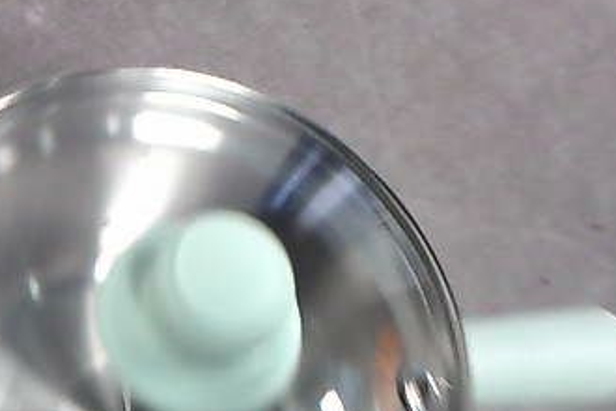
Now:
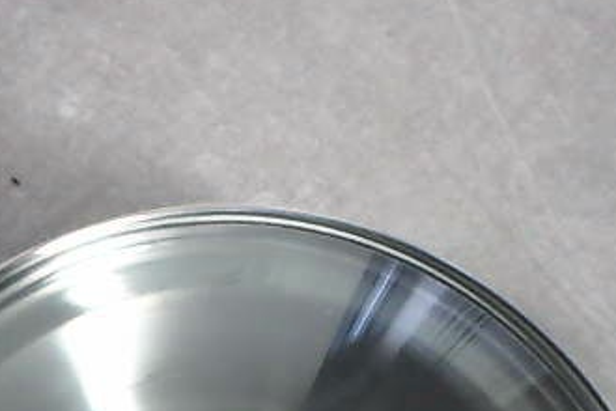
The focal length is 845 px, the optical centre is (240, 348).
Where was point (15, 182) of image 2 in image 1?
out of view
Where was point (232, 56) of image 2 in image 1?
[179, 11]
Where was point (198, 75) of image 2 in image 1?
[149, 18]
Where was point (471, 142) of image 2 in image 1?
[356, 125]
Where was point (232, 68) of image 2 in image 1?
[178, 20]
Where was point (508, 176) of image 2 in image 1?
[379, 157]
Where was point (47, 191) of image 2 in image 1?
[7, 80]
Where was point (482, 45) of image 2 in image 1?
[375, 54]
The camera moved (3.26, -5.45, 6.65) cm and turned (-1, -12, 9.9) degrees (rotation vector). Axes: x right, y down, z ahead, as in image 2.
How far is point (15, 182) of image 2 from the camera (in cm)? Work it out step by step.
Same point in image 1: out of view, so can't triangulate
Depth by eye ≈ 33.9 cm
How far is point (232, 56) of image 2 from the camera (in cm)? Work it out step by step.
Same point in image 1: (179, 11)
Lens distortion: small
With the camera's turn undone = (179, 11) rotated by (1, 12, -9.9) degrees = (297, -6)
Disparity in x = 297 - 232 = 65 px
Pixels from centre = 297 - 240 = 57 px
Depth = (focal length × move right - pixels from centre × move ahead) / disparity = (845 × 3.26 - 57 × 6.65) / 65 = (2754.7 - 379.05) / 65 = 2375.65 / 65 = 36.5 cm
